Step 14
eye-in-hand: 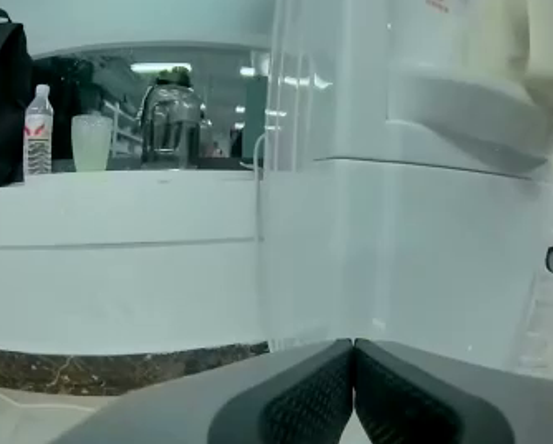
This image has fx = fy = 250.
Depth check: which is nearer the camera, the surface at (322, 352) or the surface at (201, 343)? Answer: The surface at (322, 352).
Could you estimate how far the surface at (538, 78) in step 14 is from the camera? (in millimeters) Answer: 84 millimeters.
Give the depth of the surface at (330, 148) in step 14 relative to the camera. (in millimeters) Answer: 125 millimeters.
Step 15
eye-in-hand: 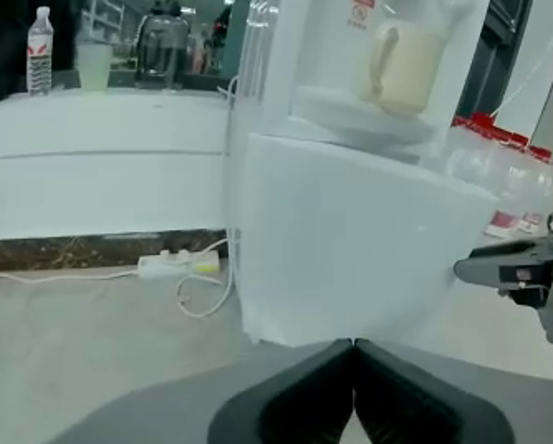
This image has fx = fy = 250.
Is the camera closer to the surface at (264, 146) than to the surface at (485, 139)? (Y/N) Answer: Y.
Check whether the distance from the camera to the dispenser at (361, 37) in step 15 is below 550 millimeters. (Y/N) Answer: Y.
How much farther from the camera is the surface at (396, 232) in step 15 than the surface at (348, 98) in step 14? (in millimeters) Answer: 143 millimeters.
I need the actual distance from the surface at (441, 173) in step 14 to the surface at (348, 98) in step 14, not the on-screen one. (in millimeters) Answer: 73 millimeters.
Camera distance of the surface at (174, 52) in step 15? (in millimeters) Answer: 540 millimeters.
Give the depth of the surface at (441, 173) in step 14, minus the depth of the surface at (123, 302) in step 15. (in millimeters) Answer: -404 millimeters.
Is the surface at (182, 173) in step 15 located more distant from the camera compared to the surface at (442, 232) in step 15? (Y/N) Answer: Y.
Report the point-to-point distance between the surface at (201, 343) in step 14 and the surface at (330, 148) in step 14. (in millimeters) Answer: 409 millimeters.
